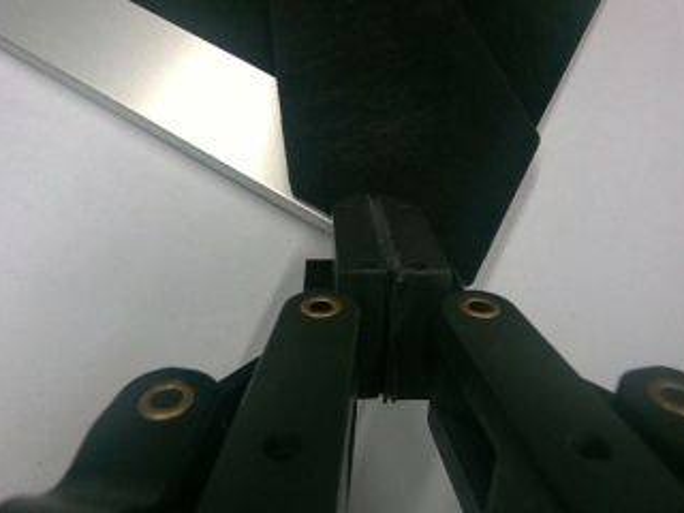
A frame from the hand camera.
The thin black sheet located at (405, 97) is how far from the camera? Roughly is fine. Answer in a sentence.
The depth of the thin black sheet located at (405, 97) is 5 in.
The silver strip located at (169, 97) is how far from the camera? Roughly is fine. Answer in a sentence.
The depth of the silver strip located at (169, 97) is 5 in.
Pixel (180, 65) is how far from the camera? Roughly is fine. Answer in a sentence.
The depth of pixel (180, 65) is 5 in.
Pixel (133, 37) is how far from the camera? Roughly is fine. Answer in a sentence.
The depth of pixel (133, 37) is 5 in.
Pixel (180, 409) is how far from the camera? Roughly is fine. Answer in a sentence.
The depth of pixel (180, 409) is 2 in.
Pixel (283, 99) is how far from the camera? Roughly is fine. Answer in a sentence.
The depth of pixel (283, 99) is 5 in.
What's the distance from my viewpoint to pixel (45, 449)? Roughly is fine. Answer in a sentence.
The z-distance from the camera to pixel (45, 449) is 4 in.
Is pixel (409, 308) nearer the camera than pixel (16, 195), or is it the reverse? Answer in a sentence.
Measured from the camera, the closer of pixel (409, 308) and pixel (16, 195) is pixel (409, 308).
